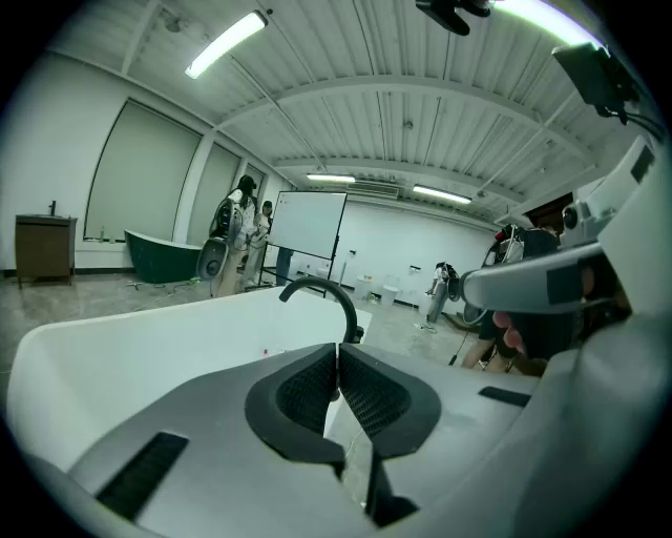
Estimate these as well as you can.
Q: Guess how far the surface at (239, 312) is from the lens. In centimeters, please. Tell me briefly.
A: From where the picture was taken, the surface at (239, 312) is about 115.6 cm away.
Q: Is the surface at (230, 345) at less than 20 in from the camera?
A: No.
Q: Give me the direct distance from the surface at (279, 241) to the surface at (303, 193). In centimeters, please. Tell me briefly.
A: The 3D distance between the surface at (279, 241) and the surface at (303, 193) comes to 111.1 cm.
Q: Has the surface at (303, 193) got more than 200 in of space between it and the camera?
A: No.
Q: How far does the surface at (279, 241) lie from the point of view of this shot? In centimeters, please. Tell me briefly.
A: The surface at (279, 241) has a depth from the camera of 322.6 cm.
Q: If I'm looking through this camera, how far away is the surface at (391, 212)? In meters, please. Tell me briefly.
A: The surface at (391, 212) is at a depth of 5.571 m.
